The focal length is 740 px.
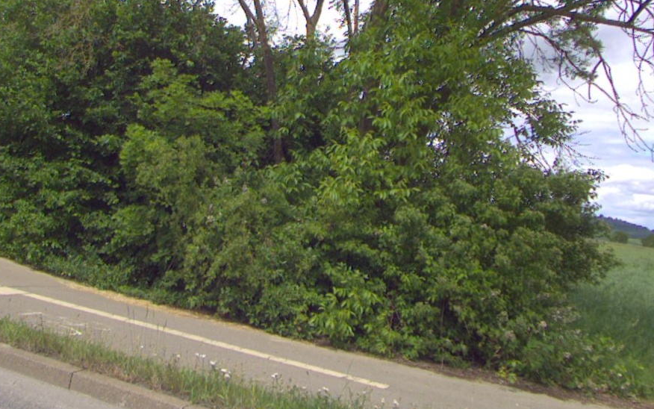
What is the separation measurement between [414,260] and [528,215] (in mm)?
1610

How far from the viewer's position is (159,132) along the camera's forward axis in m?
12.1

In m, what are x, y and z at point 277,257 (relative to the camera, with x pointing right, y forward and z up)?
(-0.73, 10.76, -0.74)

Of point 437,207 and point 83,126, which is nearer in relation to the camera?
point 437,207

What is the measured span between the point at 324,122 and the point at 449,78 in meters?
1.99

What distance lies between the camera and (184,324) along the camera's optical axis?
978 centimetres

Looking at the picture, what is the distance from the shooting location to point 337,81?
1382 cm

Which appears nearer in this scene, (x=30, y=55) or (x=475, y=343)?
(x=475, y=343)

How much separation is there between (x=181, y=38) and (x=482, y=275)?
6860 millimetres

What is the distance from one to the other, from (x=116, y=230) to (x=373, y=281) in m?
4.58

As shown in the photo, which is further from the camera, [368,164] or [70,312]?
[368,164]

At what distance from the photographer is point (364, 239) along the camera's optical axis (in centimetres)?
1125

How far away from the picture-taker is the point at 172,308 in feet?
35.9

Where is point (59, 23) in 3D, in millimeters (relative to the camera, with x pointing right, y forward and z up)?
(-5211, 13824, 3406)

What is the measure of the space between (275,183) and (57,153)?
16.0ft

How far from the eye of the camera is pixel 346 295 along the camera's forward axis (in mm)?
10105

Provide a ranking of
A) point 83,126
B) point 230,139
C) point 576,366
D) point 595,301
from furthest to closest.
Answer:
point 595,301, point 83,126, point 230,139, point 576,366

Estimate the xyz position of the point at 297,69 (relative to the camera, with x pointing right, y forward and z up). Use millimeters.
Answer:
(-481, 11688, 2045)

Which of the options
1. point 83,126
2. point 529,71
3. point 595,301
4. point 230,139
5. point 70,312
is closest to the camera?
point 70,312

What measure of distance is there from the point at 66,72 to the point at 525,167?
308 inches

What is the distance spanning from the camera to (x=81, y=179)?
12538 millimetres

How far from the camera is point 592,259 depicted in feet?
36.0

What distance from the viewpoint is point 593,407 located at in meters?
9.33
